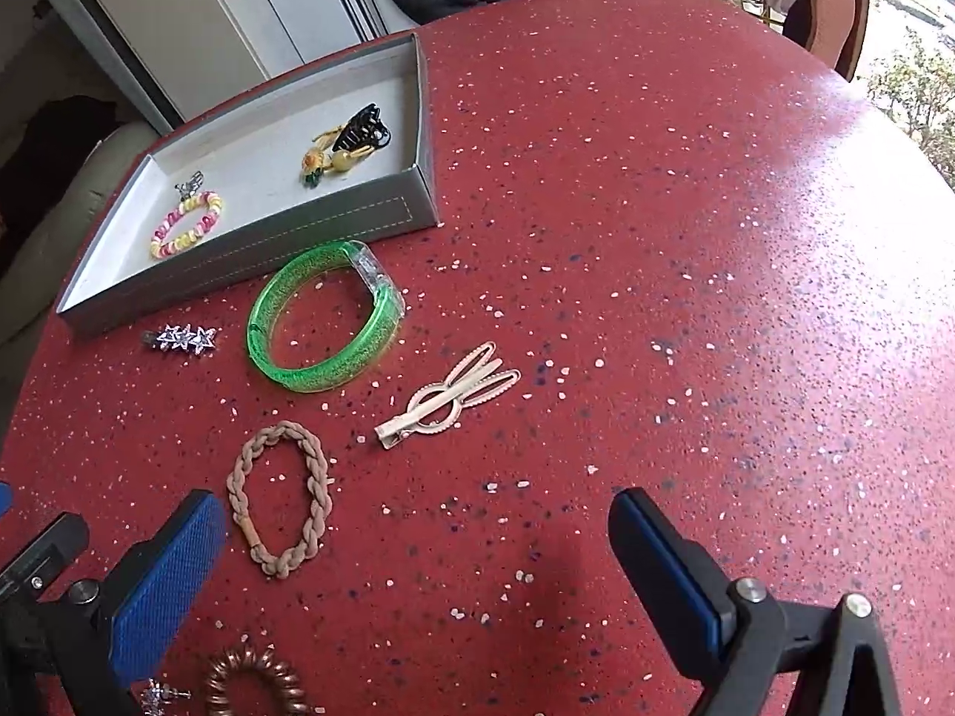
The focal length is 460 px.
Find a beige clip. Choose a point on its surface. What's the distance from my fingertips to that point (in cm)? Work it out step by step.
Where the fingertips would meet: at (419, 489), depth ~ 12.9 cm
Beige clip: at (474, 381), depth ~ 16.5 cm
Forward = object depth - fingertip depth = 16.5 - 12.9 = 3.6 cm
Right of the fingertips ~ 2.0 cm
Down from the fingertips ~ -3.0 cm
Distance = sqrt(forward**2 + right**2 + down**2) = sqrt(3.6**2 + 2.0**2 + (-3.0)**2) = 5.1 cm
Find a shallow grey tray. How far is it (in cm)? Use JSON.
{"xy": [248, 147], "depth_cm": 34.2}
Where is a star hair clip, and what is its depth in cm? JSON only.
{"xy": [174, 337], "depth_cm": 23.0}
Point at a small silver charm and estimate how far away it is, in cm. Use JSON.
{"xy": [158, 692], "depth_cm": 13.5}
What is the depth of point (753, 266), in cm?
14.7
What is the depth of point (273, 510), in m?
0.17
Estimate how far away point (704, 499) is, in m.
0.12
